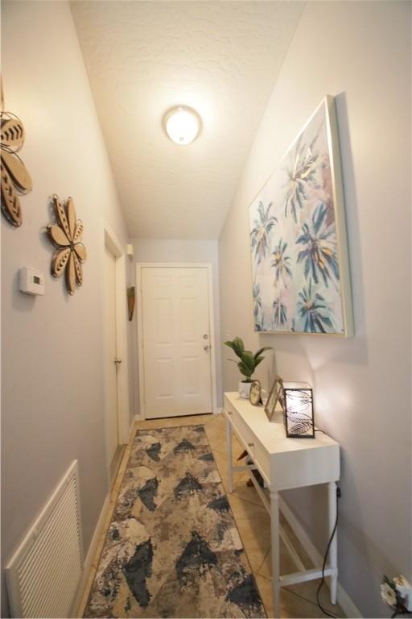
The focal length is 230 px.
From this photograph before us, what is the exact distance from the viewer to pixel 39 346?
835 mm

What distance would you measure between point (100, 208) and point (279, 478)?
1956 millimetres

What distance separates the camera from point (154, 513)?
154cm

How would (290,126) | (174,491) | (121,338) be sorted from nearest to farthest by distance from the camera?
(290,126), (174,491), (121,338)

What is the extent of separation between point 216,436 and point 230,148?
2826mm

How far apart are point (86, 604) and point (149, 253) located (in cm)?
296

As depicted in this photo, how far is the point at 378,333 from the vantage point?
32.9 inches

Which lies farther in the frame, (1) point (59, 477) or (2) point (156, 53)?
(2) point (156, 53)

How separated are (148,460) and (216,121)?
2909mm

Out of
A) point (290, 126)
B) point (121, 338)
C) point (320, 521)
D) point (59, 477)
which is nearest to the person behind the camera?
point (59, 477)

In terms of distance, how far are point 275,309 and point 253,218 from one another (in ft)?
2.52

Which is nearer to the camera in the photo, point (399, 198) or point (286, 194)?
point (399, 198)

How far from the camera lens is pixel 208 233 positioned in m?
3.12

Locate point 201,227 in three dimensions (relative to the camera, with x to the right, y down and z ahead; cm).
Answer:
(-6, -106, 299)

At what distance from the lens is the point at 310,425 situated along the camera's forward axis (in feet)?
3.50

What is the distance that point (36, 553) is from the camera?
731 mm

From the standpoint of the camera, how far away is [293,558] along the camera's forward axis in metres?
1.13

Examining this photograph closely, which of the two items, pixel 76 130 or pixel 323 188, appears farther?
pixel 76 130

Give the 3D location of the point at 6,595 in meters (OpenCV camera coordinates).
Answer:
(-0.53, 0.75, 0.61)

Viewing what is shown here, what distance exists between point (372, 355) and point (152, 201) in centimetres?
246

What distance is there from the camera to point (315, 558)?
1.17 m

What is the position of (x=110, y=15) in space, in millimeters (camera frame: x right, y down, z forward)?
(-494, -1520, 1198)

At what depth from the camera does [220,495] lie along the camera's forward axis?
1.66 m
